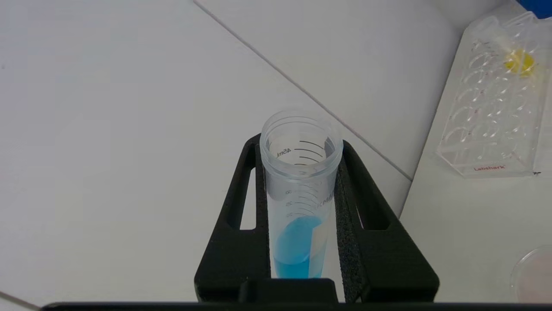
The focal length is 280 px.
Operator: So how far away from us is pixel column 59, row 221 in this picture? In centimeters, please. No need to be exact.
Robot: 30 cm
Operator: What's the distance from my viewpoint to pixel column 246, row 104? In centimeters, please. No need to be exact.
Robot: 41 cm
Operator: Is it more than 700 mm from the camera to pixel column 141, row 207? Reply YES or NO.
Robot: NO
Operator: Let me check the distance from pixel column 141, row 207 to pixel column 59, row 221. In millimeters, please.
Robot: 81 mm
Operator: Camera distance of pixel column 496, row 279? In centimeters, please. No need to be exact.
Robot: 32 cm
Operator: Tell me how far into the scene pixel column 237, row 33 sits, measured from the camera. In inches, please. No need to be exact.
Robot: 16 in
